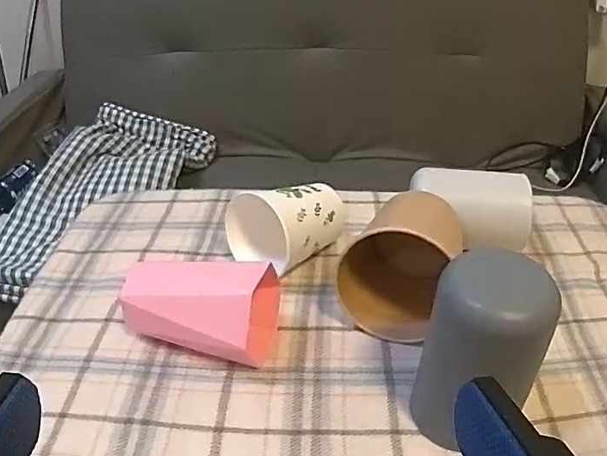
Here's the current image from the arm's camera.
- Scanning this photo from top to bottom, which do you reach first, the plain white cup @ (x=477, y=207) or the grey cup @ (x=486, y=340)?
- The plain white cup
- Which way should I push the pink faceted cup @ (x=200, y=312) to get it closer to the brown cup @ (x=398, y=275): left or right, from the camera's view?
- Right
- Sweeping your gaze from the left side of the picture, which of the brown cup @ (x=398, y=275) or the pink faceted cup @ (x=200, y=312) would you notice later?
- The brown cup
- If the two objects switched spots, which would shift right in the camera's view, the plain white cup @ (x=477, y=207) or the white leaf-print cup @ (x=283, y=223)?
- The white leaf-print cup
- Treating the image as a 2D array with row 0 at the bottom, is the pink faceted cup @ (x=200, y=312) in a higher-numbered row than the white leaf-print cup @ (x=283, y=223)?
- No
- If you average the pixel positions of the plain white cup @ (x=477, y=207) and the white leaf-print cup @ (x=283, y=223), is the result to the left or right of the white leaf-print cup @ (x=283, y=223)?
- Right
